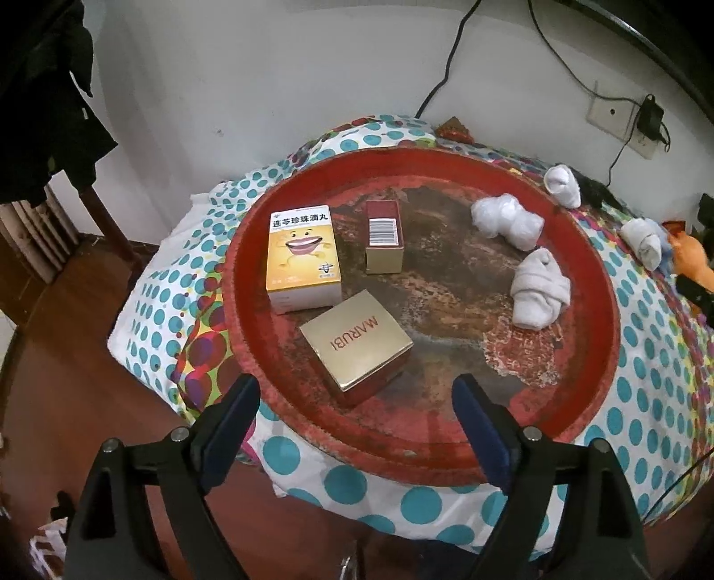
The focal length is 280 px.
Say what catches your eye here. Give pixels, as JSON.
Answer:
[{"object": "red tray", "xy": [598, 285]}]

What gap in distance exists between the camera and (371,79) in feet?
1.138

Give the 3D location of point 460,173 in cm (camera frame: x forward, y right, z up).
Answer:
(28.6, 12.5, 15.5)

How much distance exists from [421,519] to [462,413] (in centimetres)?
8.3

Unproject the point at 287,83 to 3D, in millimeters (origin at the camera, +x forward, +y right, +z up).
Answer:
(378, -127, 408)

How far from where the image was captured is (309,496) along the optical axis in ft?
0.434

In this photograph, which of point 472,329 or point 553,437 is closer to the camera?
point 553,437

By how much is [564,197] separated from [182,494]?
0.426 meters

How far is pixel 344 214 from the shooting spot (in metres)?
0.263

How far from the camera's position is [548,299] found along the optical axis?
0.169 meters

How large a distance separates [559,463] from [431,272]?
0.180 m

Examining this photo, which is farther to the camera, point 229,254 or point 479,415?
point 229,254

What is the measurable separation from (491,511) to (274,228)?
256 millimetres

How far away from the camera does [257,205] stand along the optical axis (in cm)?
21.7

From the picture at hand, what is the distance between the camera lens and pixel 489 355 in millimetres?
175

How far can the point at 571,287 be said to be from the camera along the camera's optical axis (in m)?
0.205

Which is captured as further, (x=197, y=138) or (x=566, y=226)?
(x=197, y=138)

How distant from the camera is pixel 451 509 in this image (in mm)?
120
